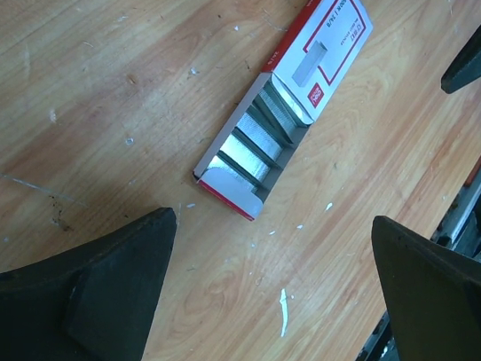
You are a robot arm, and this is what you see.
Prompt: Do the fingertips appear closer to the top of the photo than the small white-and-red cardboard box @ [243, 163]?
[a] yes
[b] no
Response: b

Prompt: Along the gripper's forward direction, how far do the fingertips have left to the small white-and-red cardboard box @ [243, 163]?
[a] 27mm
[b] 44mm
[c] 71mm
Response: a

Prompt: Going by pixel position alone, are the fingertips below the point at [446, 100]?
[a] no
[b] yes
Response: b

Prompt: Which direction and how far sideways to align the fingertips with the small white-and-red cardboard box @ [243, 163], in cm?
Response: Left: 1.3cm

